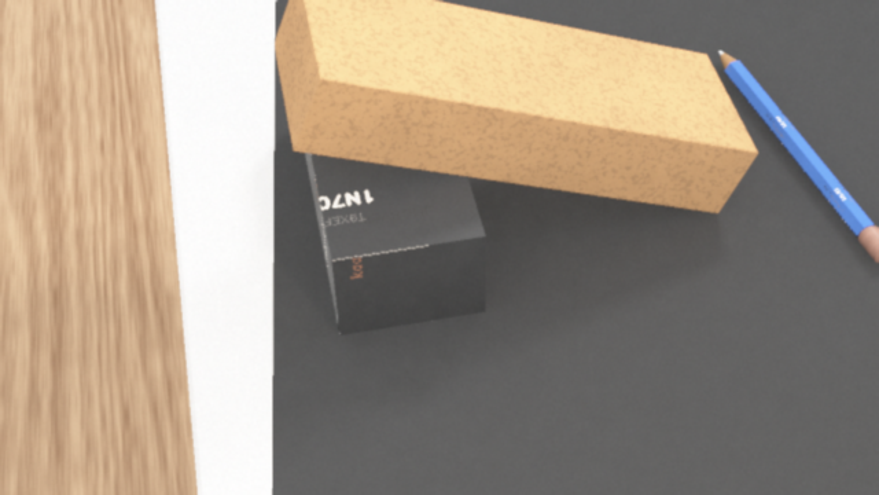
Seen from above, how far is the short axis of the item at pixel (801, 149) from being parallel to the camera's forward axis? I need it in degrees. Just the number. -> 70
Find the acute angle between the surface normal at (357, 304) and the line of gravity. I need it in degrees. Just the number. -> 90
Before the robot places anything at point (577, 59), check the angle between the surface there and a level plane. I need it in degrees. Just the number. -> 22
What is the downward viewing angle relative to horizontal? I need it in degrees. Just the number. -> 47
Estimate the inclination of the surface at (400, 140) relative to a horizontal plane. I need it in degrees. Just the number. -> 90
